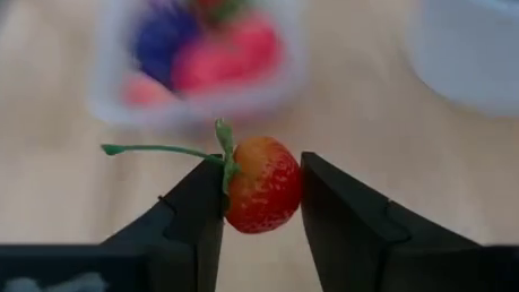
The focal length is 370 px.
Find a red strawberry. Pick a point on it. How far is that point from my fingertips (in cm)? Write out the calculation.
Where the fingertips would meet: pixel (261, 168), depth: about 10.9 cm
Red strawberry: pixel (265, 185), depth: about 9.5 cm
Ahead = object depth - fingertip depth = 9.5 - 10.9 = -1.4 cm
Right of the fingertips: about 0.0 cm
Down from the fingertips: about 0.2 cm
Straight-line distance = sqrt(ahead^2 + right^2 + down^2) = sqrt((-1.4)^2 + 0.0^2 + 0.2^2) = 1.4 cm
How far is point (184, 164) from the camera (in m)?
0.217
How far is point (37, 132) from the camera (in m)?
0.260
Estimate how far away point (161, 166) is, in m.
0.221
